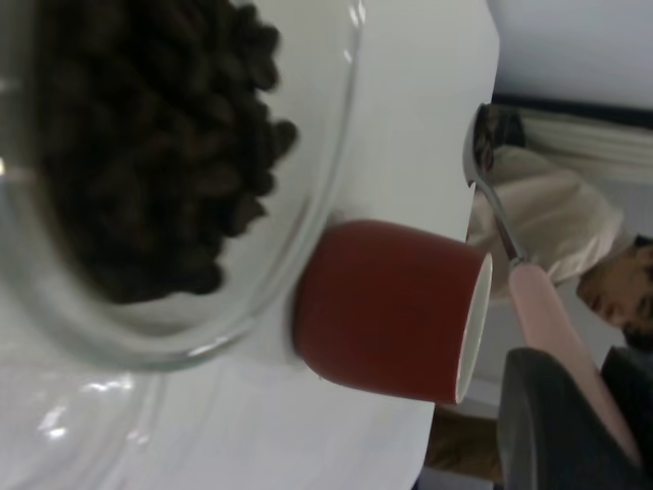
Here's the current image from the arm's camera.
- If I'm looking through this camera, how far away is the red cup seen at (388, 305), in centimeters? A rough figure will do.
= 31
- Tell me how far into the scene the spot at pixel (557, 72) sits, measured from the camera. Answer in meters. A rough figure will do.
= 0.91
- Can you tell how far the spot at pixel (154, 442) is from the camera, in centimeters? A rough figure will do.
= 24
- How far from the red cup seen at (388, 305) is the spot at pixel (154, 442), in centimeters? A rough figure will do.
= 13
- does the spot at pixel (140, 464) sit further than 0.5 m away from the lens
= no
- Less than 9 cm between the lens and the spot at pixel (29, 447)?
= no
